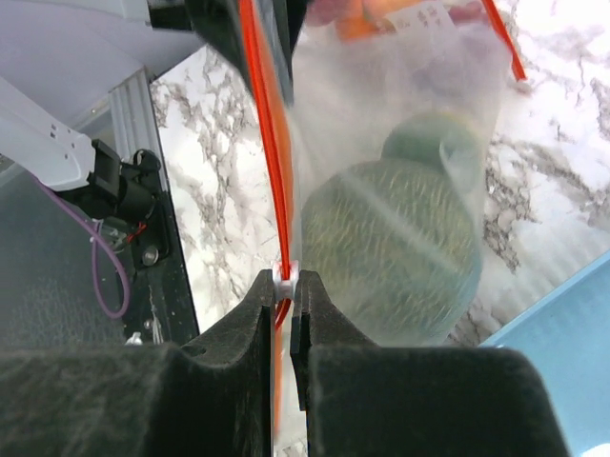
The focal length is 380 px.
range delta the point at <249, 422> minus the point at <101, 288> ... -0.53 m.
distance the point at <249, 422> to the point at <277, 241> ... 0.43 m.
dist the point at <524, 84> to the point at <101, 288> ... 0.65 m.
